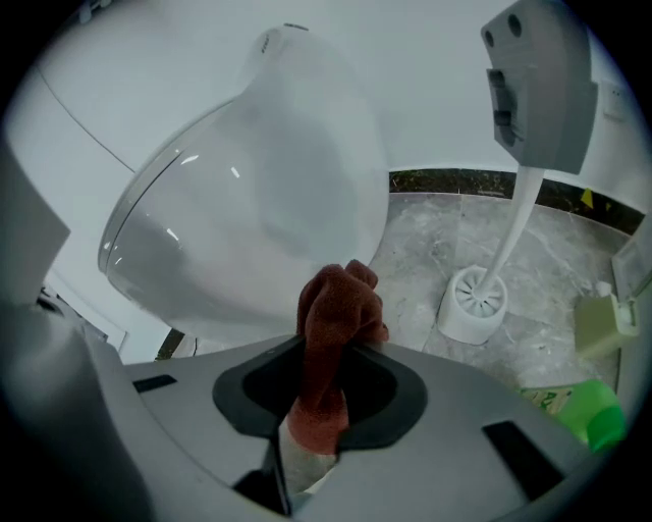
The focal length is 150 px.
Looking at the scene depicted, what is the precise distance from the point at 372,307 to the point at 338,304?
2.2 centimetres

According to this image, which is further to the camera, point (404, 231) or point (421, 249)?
point (404, 231)

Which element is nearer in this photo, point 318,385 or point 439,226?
point 318,385

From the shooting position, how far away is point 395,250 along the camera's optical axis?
1.357 ft

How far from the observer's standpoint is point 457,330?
0.202m

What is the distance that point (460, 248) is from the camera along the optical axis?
0.317 m

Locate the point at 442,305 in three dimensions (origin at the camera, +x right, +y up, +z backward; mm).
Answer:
(224, -89, -249)

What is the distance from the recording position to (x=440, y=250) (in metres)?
0.345

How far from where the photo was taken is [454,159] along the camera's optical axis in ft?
1.148

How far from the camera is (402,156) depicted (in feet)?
1.514

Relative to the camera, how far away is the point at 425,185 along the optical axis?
1.579 feet

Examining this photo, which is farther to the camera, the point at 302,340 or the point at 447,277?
the point at 447,277

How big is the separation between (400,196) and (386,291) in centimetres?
41.5

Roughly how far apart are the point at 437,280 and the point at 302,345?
34.4cm

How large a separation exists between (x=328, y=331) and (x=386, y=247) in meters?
0.398

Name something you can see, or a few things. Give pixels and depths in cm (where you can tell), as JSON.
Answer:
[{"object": "white toilet brush", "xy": [475, 300]}, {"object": "green bottle", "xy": [586, 413]}, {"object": "dark red cloth", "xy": [334, 300], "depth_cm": 9.4}]

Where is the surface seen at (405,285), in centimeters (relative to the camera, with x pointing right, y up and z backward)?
(18.9, -6.4, -33.7)

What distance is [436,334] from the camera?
0.243 metres
